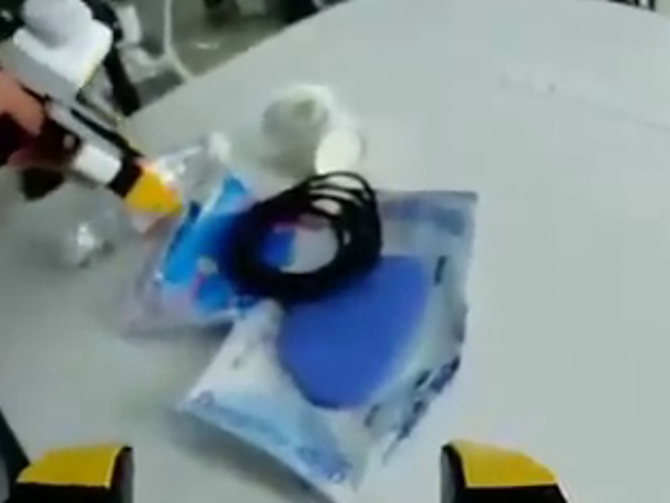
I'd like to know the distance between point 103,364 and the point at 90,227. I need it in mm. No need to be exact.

176

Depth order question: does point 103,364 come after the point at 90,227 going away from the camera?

No

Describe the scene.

A pale table with a curved edge holds a pile of items, including clear plastic packets with blue contents and a coil of black cord. A small whitish, rounded object sits behind the pile, and a hand at the left holds a dark object with a yellow tip. Two yellow-and-black gripper fingers show at the bottom of the view.

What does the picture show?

It shows a blurry view from a gripper of plastic packets and a black cord on a pale table.

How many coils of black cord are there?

There is one coil of black cord.

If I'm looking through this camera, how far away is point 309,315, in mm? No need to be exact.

266

